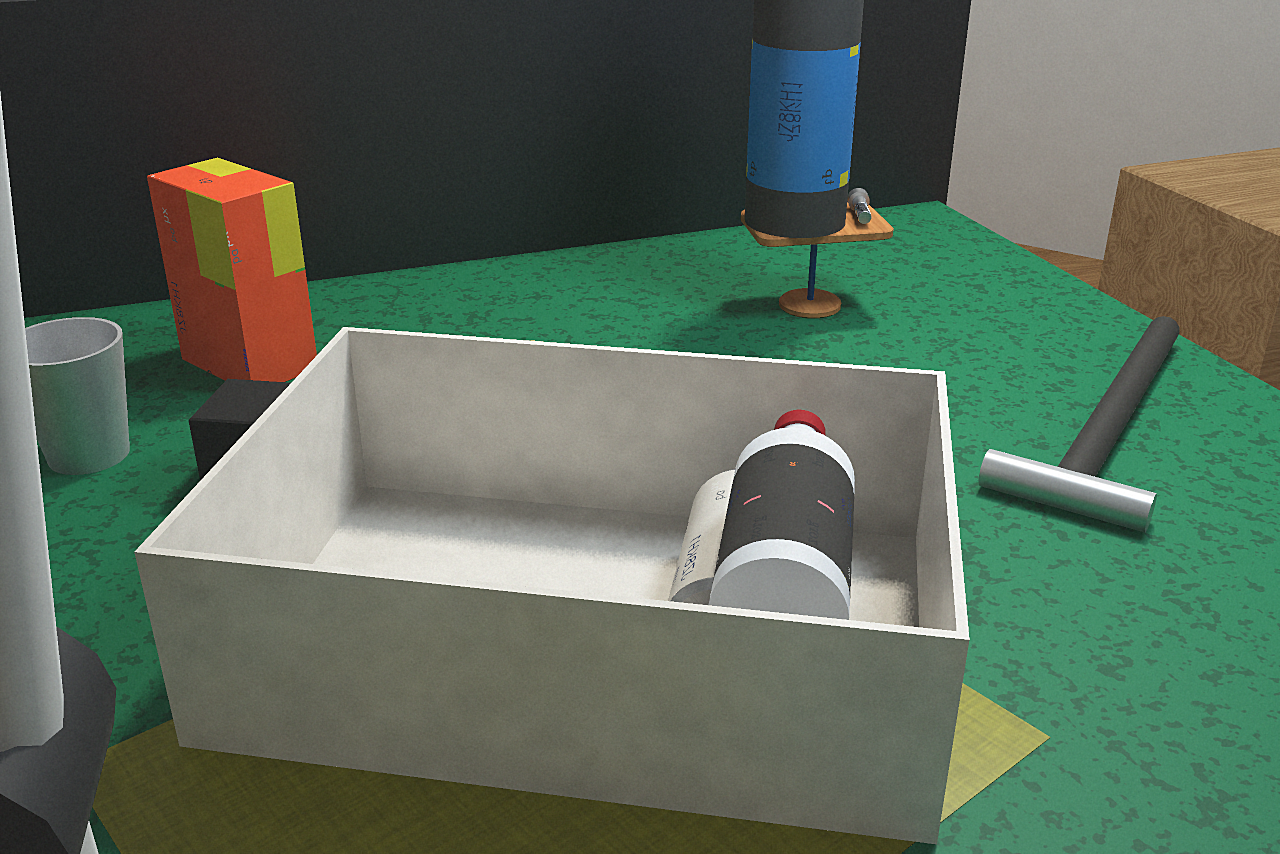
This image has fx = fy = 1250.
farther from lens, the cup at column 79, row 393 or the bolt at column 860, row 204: the bolt
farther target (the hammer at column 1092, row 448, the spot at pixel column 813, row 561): the hammer at column 1092, row 448
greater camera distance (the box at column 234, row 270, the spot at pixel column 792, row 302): the spot at pixel column 792, row 302
